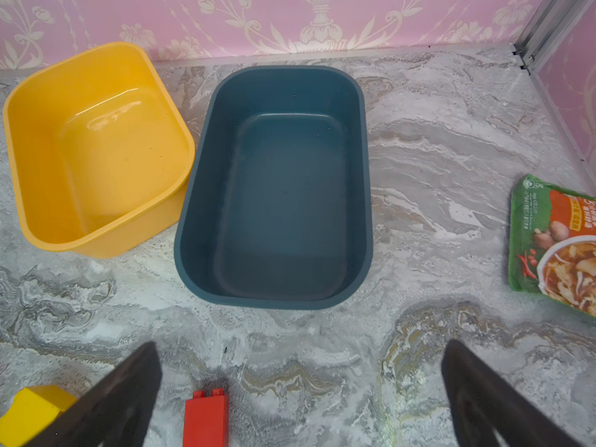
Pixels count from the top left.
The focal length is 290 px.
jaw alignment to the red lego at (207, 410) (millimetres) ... left: 71; down: 158
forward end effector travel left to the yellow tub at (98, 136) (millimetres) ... 307
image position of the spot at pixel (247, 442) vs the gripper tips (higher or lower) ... lower
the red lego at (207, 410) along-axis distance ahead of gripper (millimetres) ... 70
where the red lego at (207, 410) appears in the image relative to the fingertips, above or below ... below
